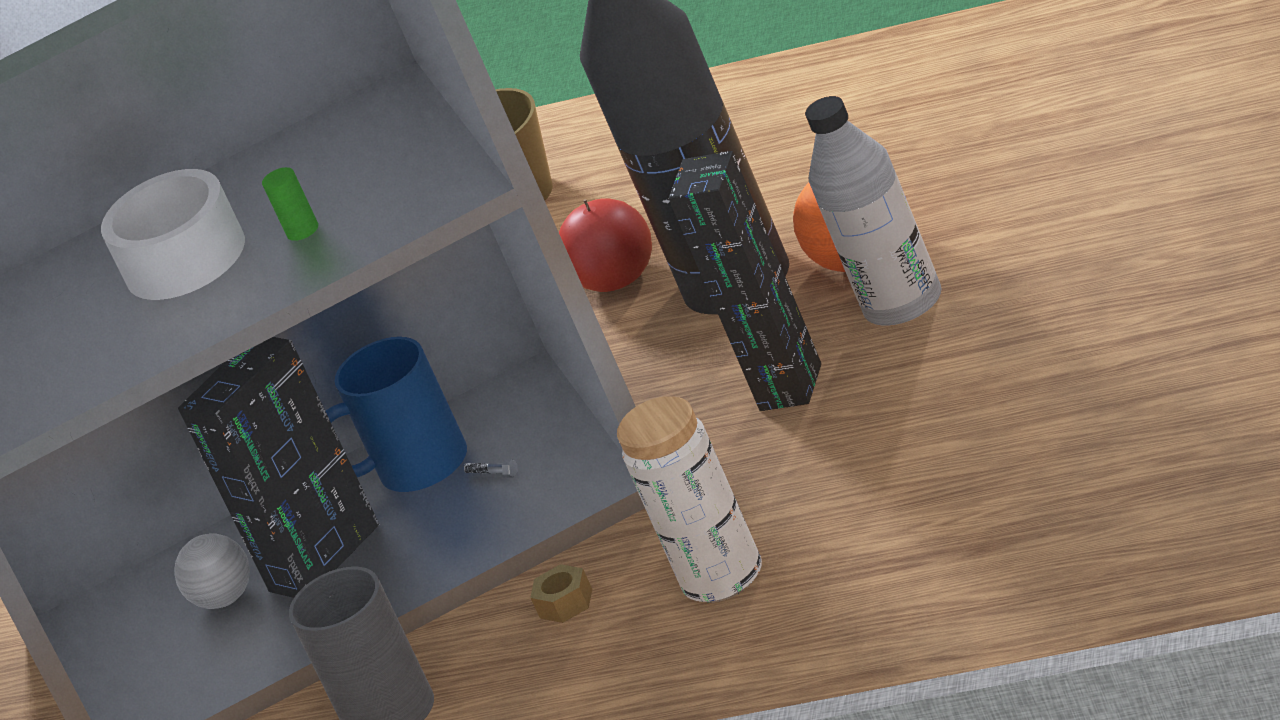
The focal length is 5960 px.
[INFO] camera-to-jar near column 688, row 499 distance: 4.2 meters
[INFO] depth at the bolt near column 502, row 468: 4.5 meters
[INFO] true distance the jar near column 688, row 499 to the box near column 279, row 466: 0.4 meters
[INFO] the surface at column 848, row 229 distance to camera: 4.5 meters
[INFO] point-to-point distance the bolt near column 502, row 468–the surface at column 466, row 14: 2.5 meters
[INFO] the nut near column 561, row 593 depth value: 4.3 meters
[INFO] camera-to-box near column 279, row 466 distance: 4.4 meters
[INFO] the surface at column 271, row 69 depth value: 4.4 meters
